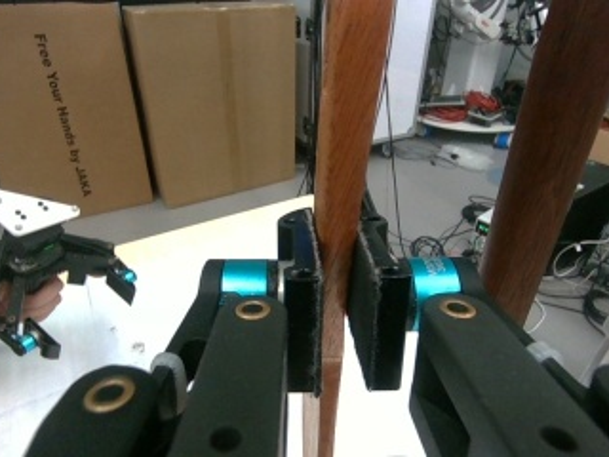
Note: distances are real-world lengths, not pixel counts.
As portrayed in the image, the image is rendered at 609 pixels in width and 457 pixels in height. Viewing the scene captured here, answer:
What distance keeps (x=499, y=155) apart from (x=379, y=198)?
39.96 inches

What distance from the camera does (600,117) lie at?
9.9 centimetres

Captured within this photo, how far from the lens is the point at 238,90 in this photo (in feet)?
6.381

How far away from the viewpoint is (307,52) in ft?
7.057

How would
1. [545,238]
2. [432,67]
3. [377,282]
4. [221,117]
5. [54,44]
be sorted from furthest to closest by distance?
[432,67] > [221,117] > [54,44] > [545,238] > [377,282]

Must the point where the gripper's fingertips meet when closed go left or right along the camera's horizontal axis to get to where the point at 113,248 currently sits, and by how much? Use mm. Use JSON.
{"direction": "left", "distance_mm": 216}

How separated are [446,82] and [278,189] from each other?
1.664 meters

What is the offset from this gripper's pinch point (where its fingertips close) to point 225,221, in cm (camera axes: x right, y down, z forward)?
(-15.3, -1.9, 66.3)

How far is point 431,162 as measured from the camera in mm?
2620

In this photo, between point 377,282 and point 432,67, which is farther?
point 432,67

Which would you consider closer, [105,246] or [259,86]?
[105,246]

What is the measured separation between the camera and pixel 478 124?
110.22 inches

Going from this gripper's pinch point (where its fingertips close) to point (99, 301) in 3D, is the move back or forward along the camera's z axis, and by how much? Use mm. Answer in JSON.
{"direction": "forward", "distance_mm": 473}

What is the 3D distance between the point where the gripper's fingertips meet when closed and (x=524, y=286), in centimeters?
5.9

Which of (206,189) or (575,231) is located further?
(206,189)

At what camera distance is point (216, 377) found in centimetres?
5.2

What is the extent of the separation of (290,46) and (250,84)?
0.266 meters

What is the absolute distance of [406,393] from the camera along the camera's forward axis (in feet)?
1.545

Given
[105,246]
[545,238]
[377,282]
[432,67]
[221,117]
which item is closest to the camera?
[377,282]

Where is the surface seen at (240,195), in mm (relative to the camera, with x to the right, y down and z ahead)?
(-344, -178, 2205)

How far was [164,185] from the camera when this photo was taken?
77.90 inches

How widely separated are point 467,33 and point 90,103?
233.0 cm

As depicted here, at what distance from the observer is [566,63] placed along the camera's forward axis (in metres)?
0.092

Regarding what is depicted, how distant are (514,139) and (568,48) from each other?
0.024m

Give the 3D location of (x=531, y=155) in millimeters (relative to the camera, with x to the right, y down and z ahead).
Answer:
(56, -18, 104)

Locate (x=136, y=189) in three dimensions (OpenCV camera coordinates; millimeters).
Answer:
(-842, -195, 2025)

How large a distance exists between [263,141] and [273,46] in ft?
1.514
